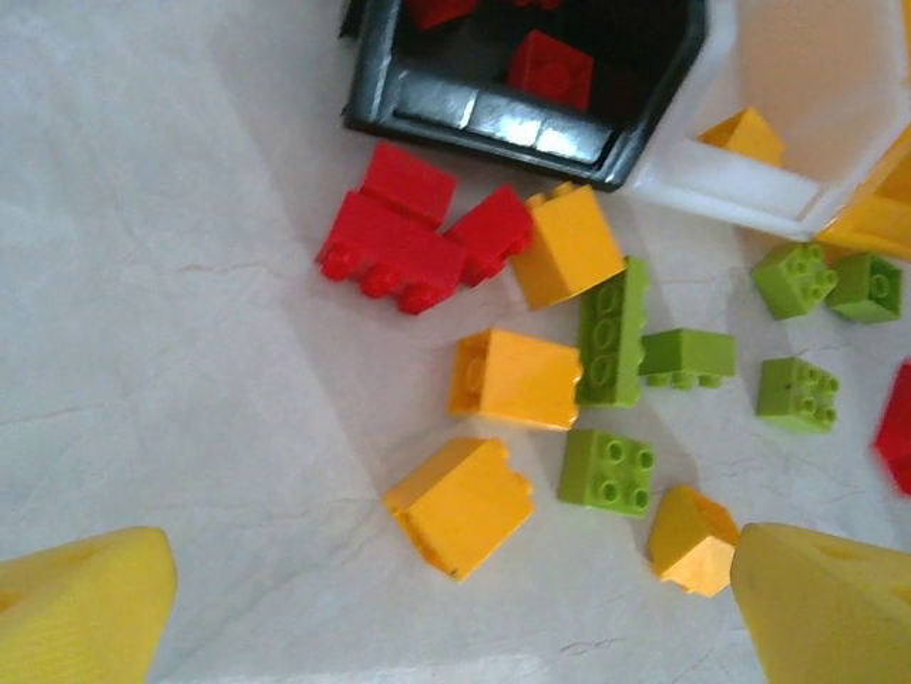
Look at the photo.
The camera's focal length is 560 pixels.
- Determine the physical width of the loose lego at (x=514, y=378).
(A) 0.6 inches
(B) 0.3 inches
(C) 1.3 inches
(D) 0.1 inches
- C
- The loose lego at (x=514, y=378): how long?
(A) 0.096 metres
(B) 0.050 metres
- B
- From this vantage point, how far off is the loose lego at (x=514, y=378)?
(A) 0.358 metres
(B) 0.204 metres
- B
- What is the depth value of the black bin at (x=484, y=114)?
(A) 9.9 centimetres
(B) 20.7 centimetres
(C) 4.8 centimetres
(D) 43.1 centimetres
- B
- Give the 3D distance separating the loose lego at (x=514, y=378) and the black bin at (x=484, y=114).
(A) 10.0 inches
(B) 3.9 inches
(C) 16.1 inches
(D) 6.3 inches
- B
